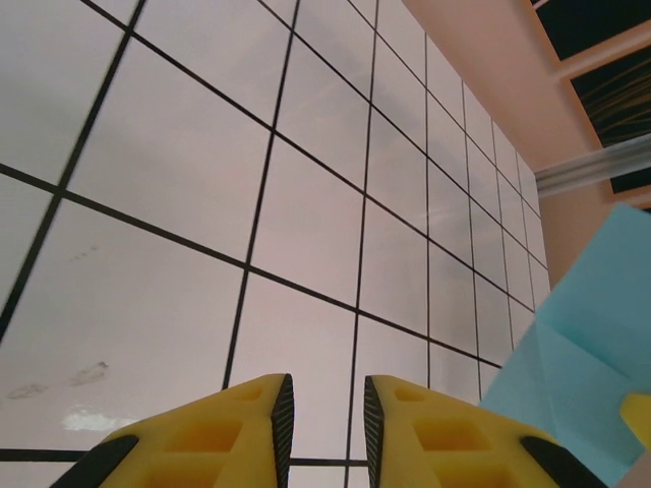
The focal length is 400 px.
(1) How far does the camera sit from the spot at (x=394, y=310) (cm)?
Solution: Approx. 33.0 cm.
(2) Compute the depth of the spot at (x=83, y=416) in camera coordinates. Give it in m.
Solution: Approx. 0.159 m.
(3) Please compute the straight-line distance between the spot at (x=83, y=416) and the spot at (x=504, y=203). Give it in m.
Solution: Approx. 0.588 m.
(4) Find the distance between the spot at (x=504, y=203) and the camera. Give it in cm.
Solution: Approx. 60.0 cm.
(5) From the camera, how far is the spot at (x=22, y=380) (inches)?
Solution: Approx. 5.8 in.
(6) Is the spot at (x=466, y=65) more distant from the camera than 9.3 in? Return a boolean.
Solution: True
